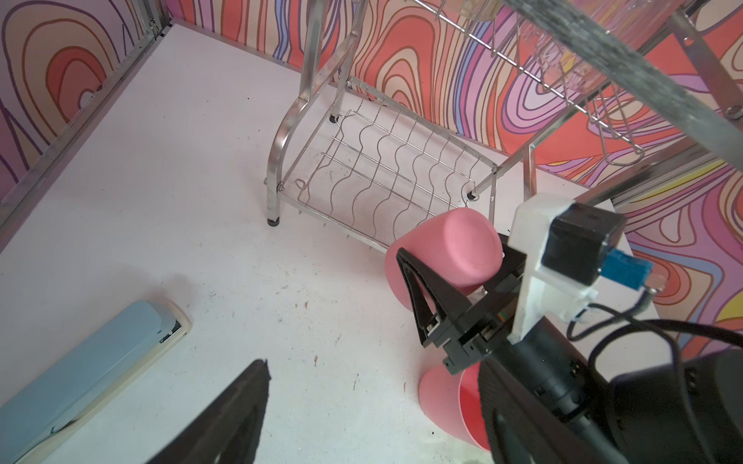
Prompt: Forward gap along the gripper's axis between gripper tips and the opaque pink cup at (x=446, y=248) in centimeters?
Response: roughly 11.6 centimeters

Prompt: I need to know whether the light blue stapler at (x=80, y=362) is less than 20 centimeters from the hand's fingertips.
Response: no

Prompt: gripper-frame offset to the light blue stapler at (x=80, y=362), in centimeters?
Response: 23.1 centimeters to the left, then 9.4 centimeters down, then 8.1 centimeters forward

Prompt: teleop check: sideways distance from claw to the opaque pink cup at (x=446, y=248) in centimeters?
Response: 6.0 centimeters to the right

